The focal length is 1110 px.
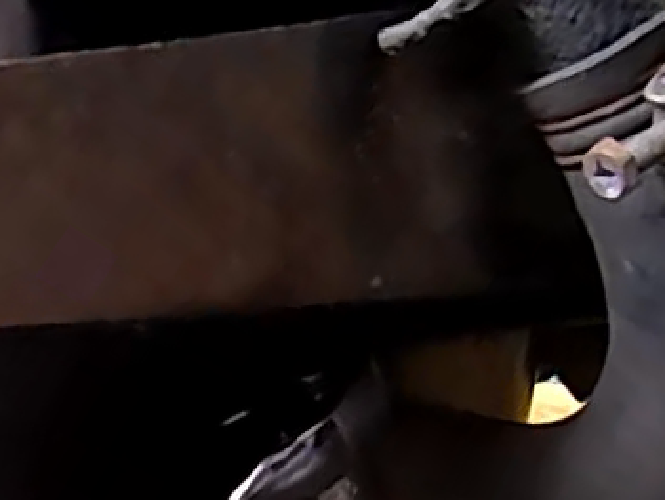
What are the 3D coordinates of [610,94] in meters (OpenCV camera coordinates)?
(0.050, -0.028, 0.196)

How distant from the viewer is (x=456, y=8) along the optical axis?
0.651ft

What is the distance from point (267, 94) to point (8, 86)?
0.05 meters

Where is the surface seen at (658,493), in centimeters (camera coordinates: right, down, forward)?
(7.1, 5.3, 23.6)

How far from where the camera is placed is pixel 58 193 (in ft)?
0.52

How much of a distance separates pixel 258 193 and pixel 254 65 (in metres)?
0.02

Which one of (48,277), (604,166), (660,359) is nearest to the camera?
(48,277)

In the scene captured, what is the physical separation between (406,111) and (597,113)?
0.04 meters

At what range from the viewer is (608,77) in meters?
0.20

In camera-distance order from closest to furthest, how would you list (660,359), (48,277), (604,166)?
(48,277)
(604,166)
(660,359)

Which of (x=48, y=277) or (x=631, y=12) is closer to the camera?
(x=48, y=277)

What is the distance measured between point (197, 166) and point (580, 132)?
74 mm

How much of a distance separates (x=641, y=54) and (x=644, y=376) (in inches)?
2.74

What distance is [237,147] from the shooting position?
0.610 feet

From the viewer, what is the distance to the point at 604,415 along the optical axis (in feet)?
0.77

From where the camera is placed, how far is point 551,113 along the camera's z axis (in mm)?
207

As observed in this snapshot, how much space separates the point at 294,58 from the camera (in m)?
0.19

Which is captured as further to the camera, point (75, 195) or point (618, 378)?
point (618, 378)

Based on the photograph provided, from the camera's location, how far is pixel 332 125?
20.3 cm

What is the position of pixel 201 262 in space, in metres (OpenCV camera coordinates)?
(-0.021, 0.002, 0.180)

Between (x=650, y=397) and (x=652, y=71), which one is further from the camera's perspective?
(x=650, y=397)

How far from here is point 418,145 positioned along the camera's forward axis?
219mm

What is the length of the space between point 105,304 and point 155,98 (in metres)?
0.03
